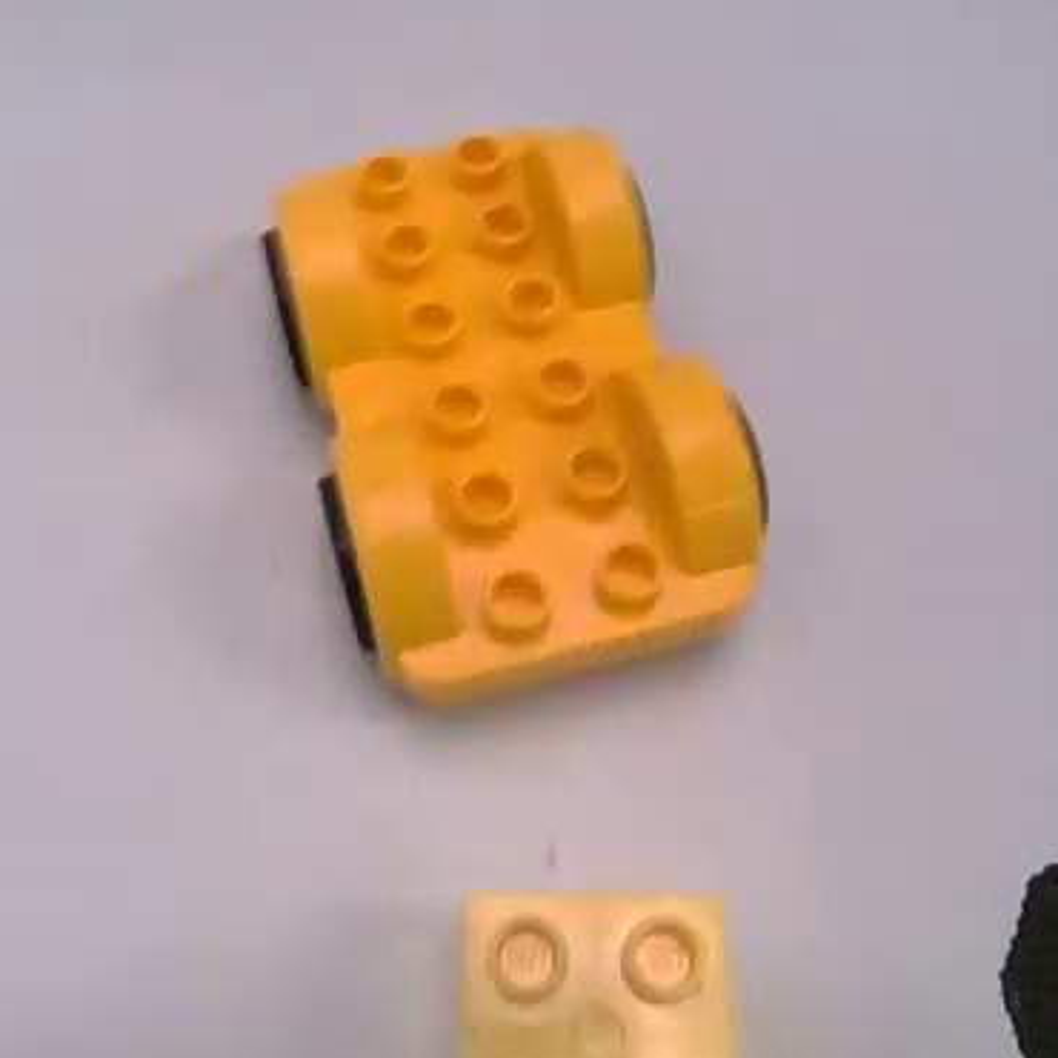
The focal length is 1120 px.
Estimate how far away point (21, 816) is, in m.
0.162
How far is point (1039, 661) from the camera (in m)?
0.171
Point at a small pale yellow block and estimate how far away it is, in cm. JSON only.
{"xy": [601, 1050], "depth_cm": 12.7}
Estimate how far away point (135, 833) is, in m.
0.161
